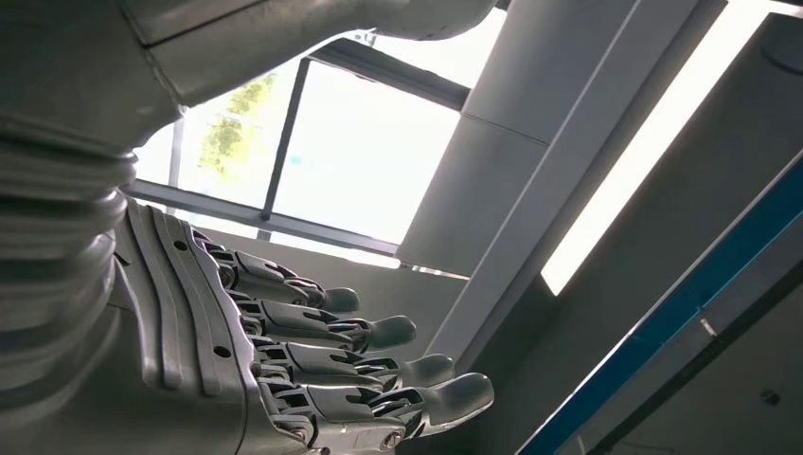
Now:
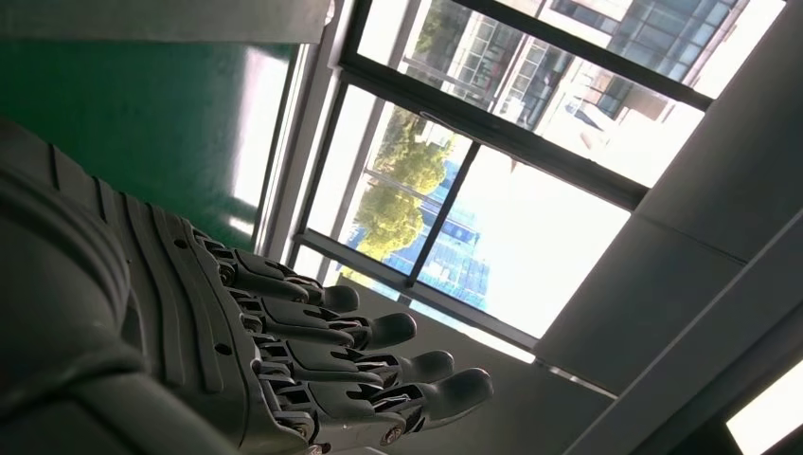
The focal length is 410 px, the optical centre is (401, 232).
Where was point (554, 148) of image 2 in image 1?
[384, 57]
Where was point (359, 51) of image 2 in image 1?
out of view
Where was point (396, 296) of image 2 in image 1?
[255, 232]
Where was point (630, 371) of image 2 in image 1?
[477, 254]
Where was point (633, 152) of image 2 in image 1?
[454, 56]
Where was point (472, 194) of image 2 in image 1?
[312, 116]
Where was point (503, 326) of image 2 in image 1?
[365, 239]
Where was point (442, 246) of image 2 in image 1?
[293, 174]
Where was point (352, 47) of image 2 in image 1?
out of view
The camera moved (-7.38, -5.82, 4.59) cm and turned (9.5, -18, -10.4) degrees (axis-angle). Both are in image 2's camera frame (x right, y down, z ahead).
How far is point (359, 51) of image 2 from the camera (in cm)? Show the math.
Same point in image 1: out of view, so can't triangulate
Estimated depth: about 227.3 cm
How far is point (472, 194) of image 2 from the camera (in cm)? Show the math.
Same point in image 1: (312, 116)
Lens distortion: small
With the camera's turn undone = (312, 116) rotated by (-9.5, 18, 10.4) degrees = (458, 186)
Shift in x = 458 - 472 = -14 px
Pixels from centre = 458 - 401 = 57 px
Depth = (focal length * move right - pixels from centre * move ahead) / shift = (410 * (-7.38) - 57 * 4.59) / (-14) = (-3025.8 - 261.63) / (-14) = -3287.43 / (-14) = 234.8 cm
